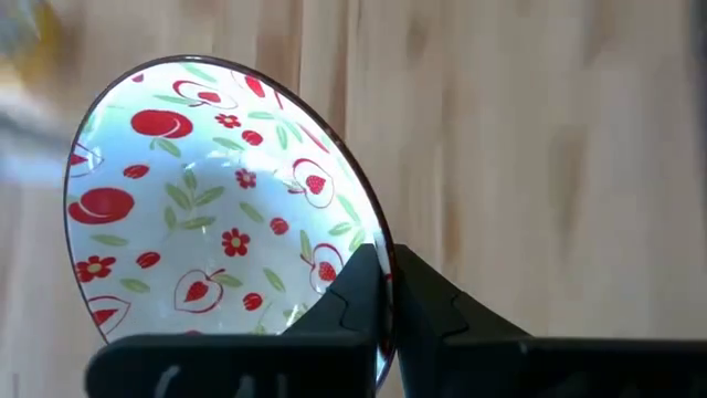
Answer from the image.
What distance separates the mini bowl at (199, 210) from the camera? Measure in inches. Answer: 5.8 inches.
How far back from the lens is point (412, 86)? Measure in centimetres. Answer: 31.8 centimetres.
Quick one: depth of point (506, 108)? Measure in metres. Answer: 0.311 metres.
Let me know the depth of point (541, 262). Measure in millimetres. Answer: 299 millimetres.
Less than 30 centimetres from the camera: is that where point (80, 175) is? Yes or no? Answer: Yes.
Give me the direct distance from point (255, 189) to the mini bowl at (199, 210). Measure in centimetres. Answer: 2.7 centimetres.
